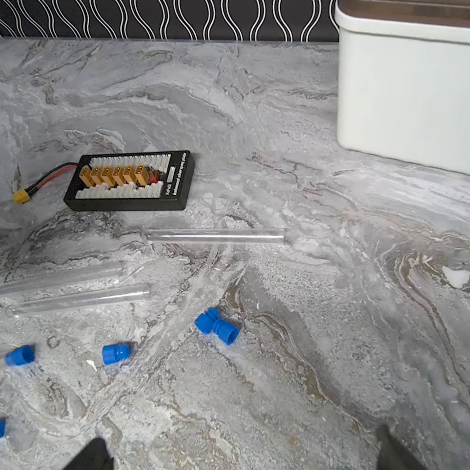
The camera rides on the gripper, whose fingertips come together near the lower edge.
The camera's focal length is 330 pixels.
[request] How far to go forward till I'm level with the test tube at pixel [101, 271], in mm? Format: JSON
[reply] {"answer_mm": 245}
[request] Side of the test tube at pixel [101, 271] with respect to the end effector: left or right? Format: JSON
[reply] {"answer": "left"}
